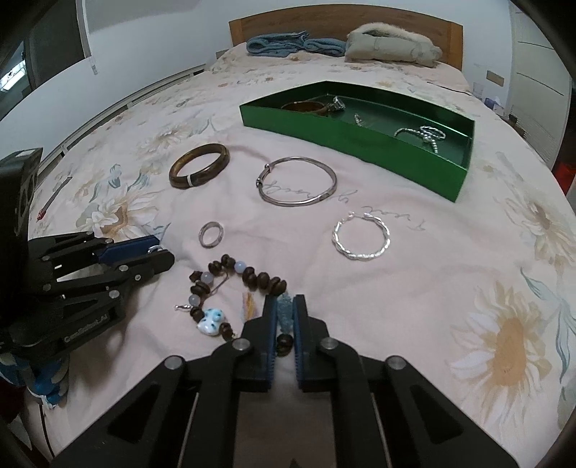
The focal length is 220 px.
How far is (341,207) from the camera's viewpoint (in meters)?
0.16

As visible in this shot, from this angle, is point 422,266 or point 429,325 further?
point 422,266

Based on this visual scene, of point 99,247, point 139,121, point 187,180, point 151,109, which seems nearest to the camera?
point 99,247

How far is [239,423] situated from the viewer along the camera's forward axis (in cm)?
7.9

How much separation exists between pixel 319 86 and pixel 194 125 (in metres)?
0.26

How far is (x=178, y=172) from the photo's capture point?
22.9 centimetres

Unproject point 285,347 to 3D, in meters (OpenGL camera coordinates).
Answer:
(0.000, -0.052, -0.101)

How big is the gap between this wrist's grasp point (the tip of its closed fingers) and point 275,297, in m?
0.02

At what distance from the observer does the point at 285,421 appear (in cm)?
7.9

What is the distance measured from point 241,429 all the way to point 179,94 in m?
1.12

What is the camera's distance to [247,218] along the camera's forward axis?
0.17 meters

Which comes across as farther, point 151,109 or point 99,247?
point 151,109

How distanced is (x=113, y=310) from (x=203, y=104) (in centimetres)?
53.4

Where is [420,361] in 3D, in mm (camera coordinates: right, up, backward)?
(68, -60, -83)

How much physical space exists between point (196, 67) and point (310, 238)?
2.47 m

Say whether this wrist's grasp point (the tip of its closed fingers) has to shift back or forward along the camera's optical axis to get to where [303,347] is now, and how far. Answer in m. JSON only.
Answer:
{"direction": "back", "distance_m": 0.053}

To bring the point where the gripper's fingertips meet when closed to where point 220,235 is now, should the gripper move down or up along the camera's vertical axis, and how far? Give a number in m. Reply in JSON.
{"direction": "up", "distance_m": 0.042}

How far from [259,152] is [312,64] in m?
1.03

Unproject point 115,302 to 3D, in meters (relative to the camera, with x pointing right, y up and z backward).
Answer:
(-0.098, -0.034, -0.096)

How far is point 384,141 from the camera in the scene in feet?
0.55

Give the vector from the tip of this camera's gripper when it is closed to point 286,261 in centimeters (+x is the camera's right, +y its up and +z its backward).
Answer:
(0.0, 2.5, -0.7)

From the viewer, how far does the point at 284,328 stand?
10.6 centimetres

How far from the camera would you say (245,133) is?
26.5cm

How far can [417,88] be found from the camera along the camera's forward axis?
46.2cm

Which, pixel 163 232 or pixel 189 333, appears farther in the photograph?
pixel 163 232

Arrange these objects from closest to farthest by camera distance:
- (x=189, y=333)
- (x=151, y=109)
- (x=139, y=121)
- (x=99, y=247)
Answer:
(x=189, y=333) → (x=99, y=247) → (x=139, y=121) → (x=151, y=109)

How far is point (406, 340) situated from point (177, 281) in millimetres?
143
